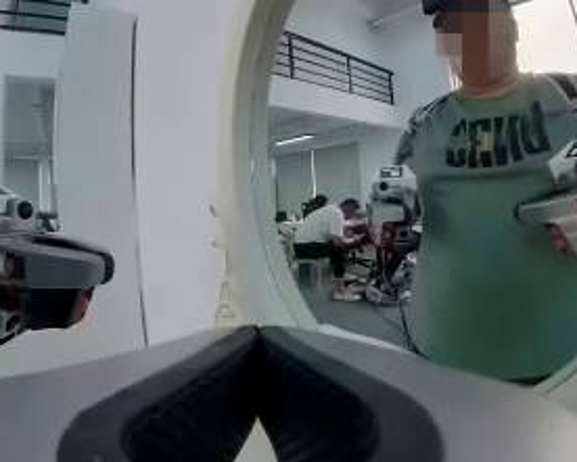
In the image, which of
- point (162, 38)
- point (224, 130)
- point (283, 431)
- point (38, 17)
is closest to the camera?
point (283, 431)

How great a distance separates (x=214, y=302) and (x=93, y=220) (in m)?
0.65

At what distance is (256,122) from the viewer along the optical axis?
45.6 cm

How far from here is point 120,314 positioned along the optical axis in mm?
1071

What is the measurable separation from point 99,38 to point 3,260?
1109mm

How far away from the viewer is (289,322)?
43.3cm

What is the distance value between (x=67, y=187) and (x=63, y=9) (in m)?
3.17

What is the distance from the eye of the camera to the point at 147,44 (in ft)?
2.84

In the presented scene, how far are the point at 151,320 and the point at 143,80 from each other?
847mm

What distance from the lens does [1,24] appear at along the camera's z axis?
1999 mm

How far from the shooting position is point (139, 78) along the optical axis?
95.1 cm

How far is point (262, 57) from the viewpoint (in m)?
0.42

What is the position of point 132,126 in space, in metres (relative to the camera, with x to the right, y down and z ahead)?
(-0.568, -0.372, 1.021)

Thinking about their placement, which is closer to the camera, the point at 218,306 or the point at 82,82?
the point at 218,306

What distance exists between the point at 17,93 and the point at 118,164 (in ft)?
9.86

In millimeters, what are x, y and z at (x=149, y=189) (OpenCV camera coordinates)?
(-435, -124, 924)

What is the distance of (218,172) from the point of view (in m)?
0.47

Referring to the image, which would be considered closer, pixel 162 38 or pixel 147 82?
pixel 162 38

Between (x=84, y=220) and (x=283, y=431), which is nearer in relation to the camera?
(x=283, y=431)

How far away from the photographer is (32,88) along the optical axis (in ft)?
8.20

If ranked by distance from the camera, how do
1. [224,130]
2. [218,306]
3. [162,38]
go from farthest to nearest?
[162,38] > [218,306] > [224,130]

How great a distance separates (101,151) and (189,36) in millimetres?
580

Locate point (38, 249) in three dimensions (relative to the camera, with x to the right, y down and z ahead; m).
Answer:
(-0.185, 0.020, 0.197)
